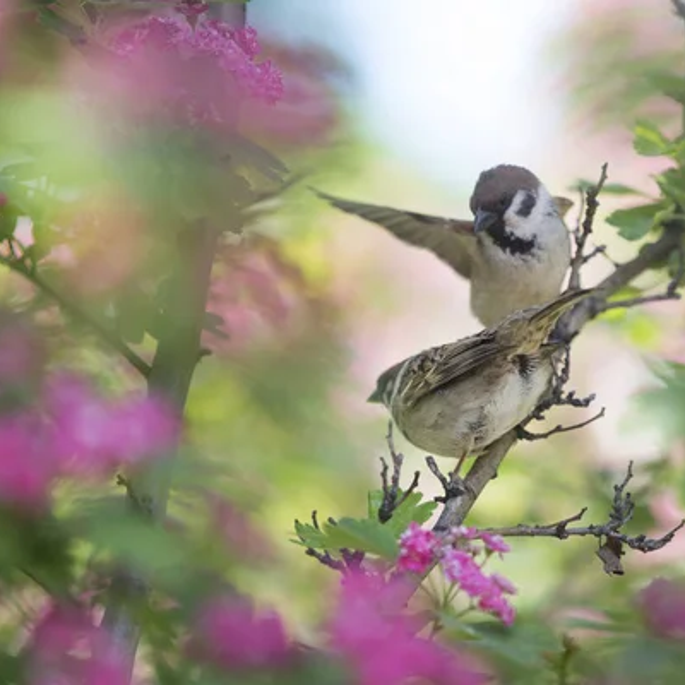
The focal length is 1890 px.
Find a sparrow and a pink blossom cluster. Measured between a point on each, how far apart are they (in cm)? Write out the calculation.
Sparrow: pixel (490, 240), depth ~ 80.7 cm
Pink blossom cluster: pixel (60, 440), depth ~ 49.3 cm
Offset in the image plane ~ 14.3 cm
Depth offset = 80.7 - 49.3 = 31.4 cm
Distance = sqrt(offset in the image plane**2 + depth offset**2) = sqrt(14.3**2 + 31.4**2) = 34.5 cm
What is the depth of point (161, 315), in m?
0.544
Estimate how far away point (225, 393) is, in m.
0.689
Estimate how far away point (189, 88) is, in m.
0.513
